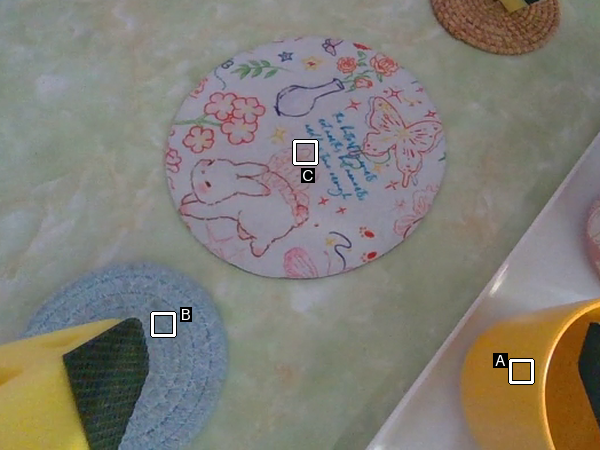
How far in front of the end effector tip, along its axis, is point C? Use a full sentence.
In the pointing direction, the distance still to close between the jaws and point C is 19.4cm.
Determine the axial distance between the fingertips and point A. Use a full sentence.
Along the tool axis, point A sits beyond the tool tip by 4.7cm.
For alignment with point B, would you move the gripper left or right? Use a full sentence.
With the gripper as reference, point B sits to the left.
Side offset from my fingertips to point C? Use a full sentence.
The lateral move that lines the hand up with point C is 3.8cm to the left.
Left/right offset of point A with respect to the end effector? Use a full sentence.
The left/right displacement of point A relative to the tool tip is 6.2cm to the right.
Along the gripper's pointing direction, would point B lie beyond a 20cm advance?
No
